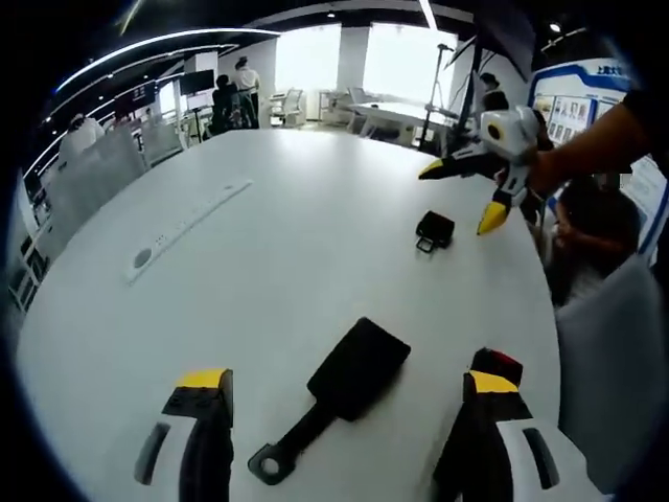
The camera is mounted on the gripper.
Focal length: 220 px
<question>Estimate the camera's range to the point at x=280, y=113.</question>
<answer>3.083 meters.</answer>
<question>Does the point at x=390, y=320 or the point at x=412, y=100 sit farther from the camera?</question>
<answer>The farther one is the point at x=412, y=100.</answer>
<question>Report the depth value at the point at x=467, y=247.</question>
<answer>About 0.295 meters.</answer>
<question>I'm trying to tell which is farther from the camera, the point at x=222, y=175 or the point at x=394, y=391.</question>
<answer>The point at x=222, y=175 is the farther one.</answer>
<question>Estimate the true distance between the point at x=360, y=176 and the point at x=467, y=247.</question>
<answer>Best guess: 0.253 meters.</answer>
<question>The point at x=390, y=320 and the point at x=222, y=175: distance?</question>
<answer>Best guess: 0.473 meters.</answer>
